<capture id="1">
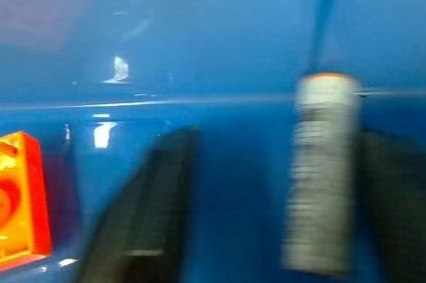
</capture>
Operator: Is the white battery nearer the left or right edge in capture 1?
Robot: right
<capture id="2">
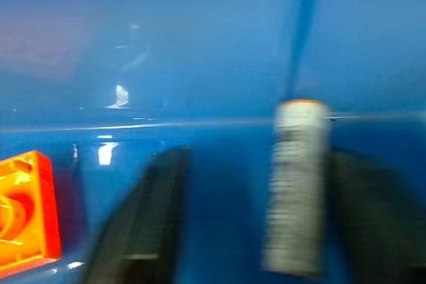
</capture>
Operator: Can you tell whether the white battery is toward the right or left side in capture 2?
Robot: right
